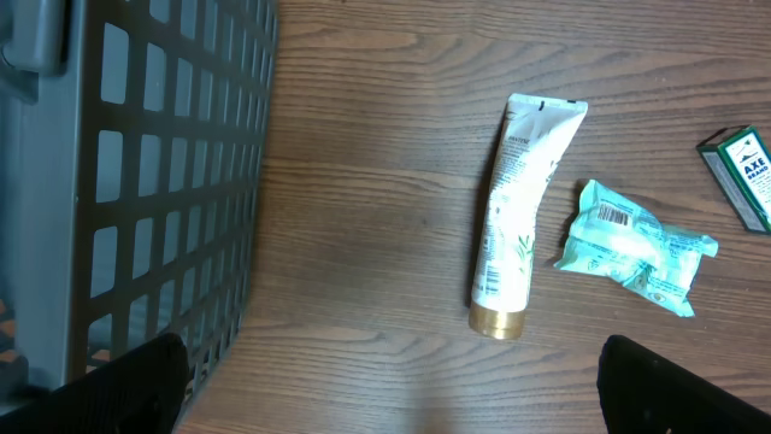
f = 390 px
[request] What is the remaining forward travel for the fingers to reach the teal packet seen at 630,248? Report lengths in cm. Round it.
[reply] That'd be 21 cm.
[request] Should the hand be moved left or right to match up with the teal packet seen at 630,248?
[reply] It's right for the teal packet seen at 630,248.
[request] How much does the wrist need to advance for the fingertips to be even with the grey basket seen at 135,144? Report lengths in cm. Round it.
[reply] 8 cm.
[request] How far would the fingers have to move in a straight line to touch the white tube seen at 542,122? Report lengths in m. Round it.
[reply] 0.27 m in a straight line.
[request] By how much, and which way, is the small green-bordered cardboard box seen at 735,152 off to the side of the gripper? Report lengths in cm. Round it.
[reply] Something like 29 cm right.
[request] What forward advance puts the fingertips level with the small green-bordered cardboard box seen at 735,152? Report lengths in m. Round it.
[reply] 0.24 m in the pointing direction.
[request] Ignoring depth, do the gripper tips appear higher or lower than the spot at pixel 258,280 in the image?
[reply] In the image, the gripper tips appear lower than the spot at pixel 258,280.
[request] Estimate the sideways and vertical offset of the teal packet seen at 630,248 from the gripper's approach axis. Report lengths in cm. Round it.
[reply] It's 20 cm right and 9 cm down in the gripper's frame.
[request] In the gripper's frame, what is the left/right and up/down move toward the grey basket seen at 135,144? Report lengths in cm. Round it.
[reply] To line the gripper up with the grey basket seen at 135,144 in its own frame, it should move 10 cm left and 3 cm up.
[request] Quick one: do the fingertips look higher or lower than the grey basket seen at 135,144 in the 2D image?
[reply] The fingertips are lower in the 2D image.
